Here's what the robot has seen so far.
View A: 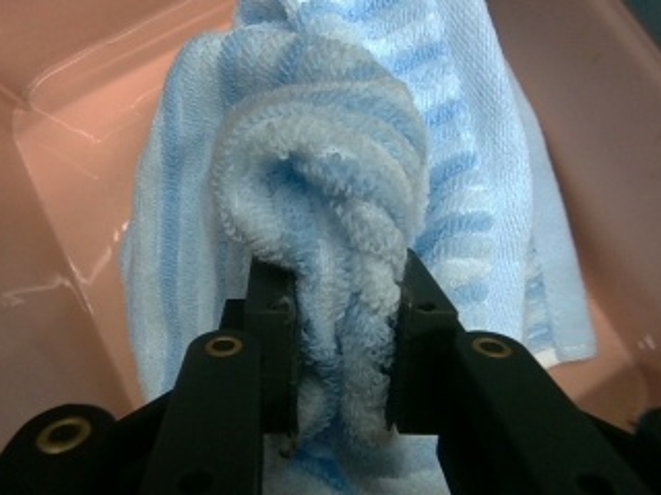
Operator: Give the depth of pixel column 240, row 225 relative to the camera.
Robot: roughly 8.7 cm
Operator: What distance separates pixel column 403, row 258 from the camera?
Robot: roughly 8.8 cm
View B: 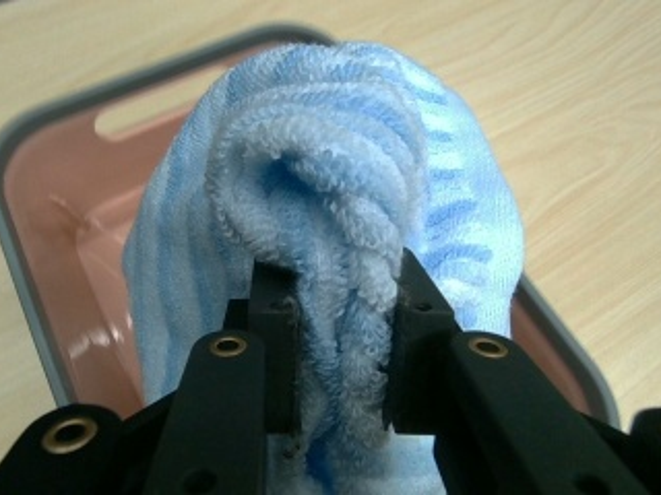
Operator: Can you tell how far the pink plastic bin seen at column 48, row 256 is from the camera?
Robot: roughly 21.7 cm
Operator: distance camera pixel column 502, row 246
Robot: roughly 13.0 cm
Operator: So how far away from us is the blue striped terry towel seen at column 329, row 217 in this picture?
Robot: roughly 8.6 cm
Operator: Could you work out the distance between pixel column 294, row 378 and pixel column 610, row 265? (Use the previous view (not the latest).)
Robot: roughly 13.6 cm
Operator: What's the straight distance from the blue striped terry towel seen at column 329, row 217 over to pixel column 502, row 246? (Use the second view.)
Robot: roughly 6.6 cm
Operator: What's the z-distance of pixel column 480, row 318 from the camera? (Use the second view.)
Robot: roughly 11.6 cm
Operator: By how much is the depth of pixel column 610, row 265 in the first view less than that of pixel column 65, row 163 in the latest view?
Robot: 7.3 cm
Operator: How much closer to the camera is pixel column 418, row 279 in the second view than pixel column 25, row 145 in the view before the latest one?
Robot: 9.4 cm
